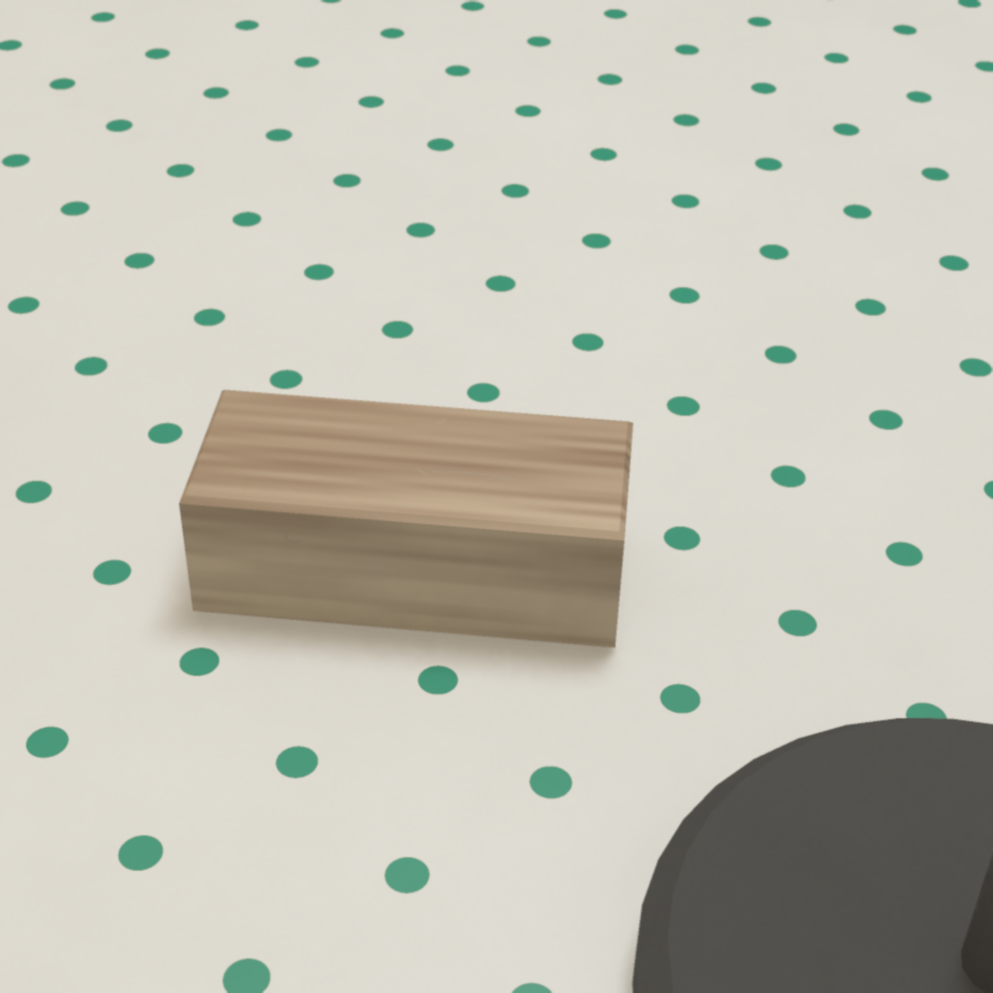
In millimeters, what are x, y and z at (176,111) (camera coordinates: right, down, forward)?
(-99, -119, 540)

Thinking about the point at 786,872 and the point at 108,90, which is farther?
the point at 108,90

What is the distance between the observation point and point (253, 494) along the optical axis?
0.350m

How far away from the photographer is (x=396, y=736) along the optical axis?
34.4cm

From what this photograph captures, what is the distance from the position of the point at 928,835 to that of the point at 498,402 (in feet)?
0.547

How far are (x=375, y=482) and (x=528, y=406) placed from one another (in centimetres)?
8.3

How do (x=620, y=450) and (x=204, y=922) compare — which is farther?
(x=620, y=450)

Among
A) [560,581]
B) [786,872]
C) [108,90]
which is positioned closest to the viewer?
[786,872]

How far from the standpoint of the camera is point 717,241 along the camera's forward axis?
1.598ft

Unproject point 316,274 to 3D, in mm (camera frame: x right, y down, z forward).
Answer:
(-49, -60, 471)

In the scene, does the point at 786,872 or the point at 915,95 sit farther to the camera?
the point at 915,95

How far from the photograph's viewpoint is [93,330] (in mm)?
449

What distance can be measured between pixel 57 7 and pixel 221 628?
315mm

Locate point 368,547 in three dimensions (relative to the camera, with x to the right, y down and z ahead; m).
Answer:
(-0.026, 0.010, 0.351)

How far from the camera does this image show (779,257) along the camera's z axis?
1.579ft

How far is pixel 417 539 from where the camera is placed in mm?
348

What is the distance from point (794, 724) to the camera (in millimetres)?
348

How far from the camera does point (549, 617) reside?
1.175 ft

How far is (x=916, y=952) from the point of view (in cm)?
28.5

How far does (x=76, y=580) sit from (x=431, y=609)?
79 millimetres

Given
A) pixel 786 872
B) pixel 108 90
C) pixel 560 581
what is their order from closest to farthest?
pixel 786 872 → pixel 560 581 → pixel 108 90

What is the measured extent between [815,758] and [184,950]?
11.8 cm
